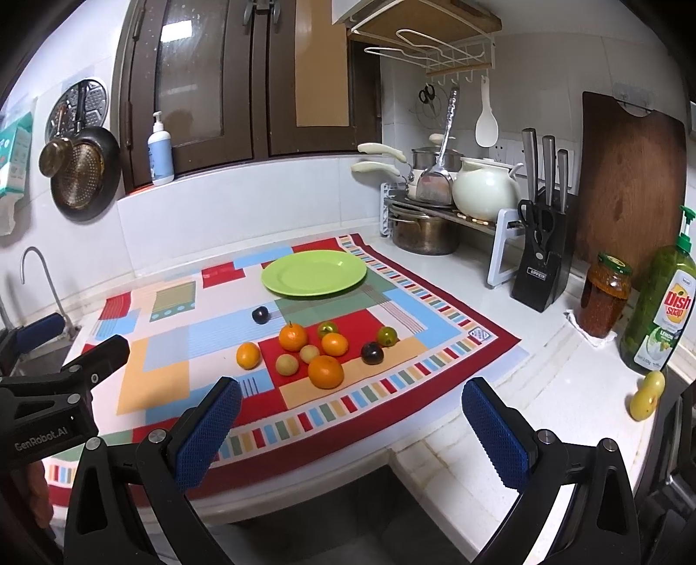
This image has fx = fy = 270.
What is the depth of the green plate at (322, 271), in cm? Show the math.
Real size ~ 21.8 cm
Edges: (261, 277), (366, 269)
Size in the image = sqrt((366 - 261)**2 + (277 - 269)**2) = 105 px
Depth = focal length * real size / size in the image = 270 * 21.8 / 105 = 56.1 cm
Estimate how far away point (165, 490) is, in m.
0.041
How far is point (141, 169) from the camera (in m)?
0.458
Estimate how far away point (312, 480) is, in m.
0.205
